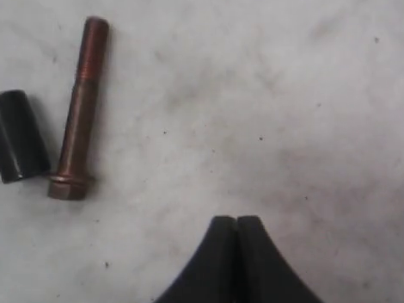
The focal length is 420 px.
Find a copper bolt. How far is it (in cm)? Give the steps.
Location: (78, 107)
Edge pixels: (67, 200), (106, 22)
Size in pixels = √((106 - 67)² + (200 - 22)²) = 182 px
Actual size ≈ 7.5 cm
Distance from the camera = focal length × actual size / size in pixels = 420 × 7.5 / 182 = 17.3 cm
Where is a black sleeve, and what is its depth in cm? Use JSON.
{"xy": [13, 136], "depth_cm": 16.4}
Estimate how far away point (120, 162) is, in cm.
18.0
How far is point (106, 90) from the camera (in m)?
0.180
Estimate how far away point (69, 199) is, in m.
0.168
